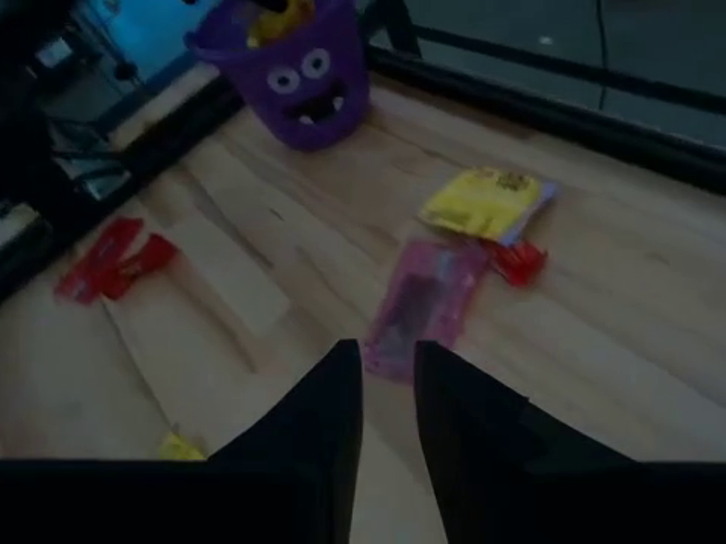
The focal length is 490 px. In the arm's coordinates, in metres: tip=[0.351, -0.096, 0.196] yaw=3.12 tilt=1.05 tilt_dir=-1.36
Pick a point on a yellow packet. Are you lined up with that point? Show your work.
Yellow packet: pixel (486, 198)
Going straight down, the gripper lands at: (509, 526)
Offset right in the picture: about 0.028 m (measured parallel to the ground, though from here the point appears left of the landing spot)
Offset up in the picture: about 0.221 m
Picture right, in the arm's axes = (cos(yaw), sin(yaw)) = (cos(3.12), sin(3.12)) = (-1.000, 0.022)
Picture up, in the arm's axes = (-sin(yaw), cos(yaw)) = (-0.022, -1.000)
Move = offset right * picture right + offset up * picture up = 0.028 * (-1.000, 0.022) + 0.221 * (-0.022, -1.000) = (-0.033, -0.220) m
Target = tip + move = (0.351, -0.096) + (-0.033, -0.220) = (0.318, -0.316) m
Distance to move = sqrt((-0.033)^2 + (-0.220)^2) = 0.222 m
Lined up (within 0.02 m)? 0.222 >= 0.02, so no
